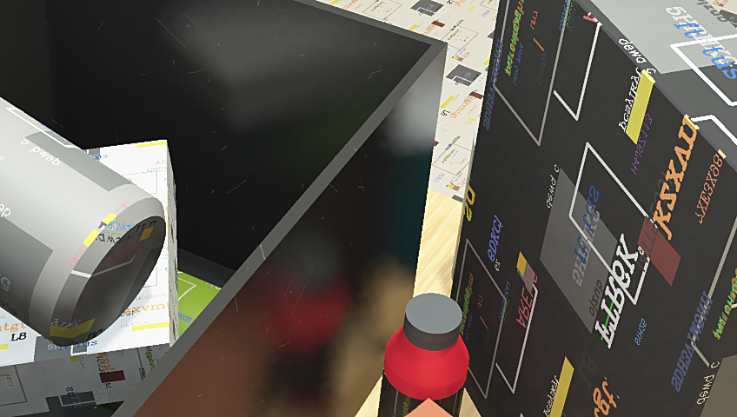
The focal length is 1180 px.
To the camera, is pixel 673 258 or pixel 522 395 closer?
pixel 673 258

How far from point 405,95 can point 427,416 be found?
168mm

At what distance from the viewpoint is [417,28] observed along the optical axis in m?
2.307

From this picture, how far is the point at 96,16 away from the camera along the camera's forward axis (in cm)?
70.3

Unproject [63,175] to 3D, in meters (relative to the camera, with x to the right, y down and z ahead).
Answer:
(-0.132, -0.015, 0.514)

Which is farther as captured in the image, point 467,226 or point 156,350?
point 467,226

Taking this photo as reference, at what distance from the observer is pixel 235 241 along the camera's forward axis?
30.10 inches

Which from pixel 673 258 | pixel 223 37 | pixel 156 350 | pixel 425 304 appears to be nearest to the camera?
pixel 673 258

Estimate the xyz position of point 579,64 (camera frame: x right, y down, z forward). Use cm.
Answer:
(9.3, -6.3, 52.1)

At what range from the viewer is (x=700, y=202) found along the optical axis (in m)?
0.454

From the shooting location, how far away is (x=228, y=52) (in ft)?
2.207

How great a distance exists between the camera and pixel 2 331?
0.562 m

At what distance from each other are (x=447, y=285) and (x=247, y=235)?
13.9cm

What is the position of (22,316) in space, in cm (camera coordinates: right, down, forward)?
(-15.2, 4.7, 51.7)

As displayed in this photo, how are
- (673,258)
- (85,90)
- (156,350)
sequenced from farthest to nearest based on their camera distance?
(85,90) > (156,350) > (673,258)

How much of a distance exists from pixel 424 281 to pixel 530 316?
0.182 meters

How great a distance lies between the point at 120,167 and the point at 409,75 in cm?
18.5

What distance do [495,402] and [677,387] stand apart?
198 millimetres

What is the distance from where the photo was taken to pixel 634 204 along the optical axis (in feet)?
1.636

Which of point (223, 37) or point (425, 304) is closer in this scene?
point (425, 304)

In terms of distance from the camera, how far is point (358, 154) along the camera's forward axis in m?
0.538

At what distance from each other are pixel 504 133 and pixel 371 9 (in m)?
1.781

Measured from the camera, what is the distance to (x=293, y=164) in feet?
2.299
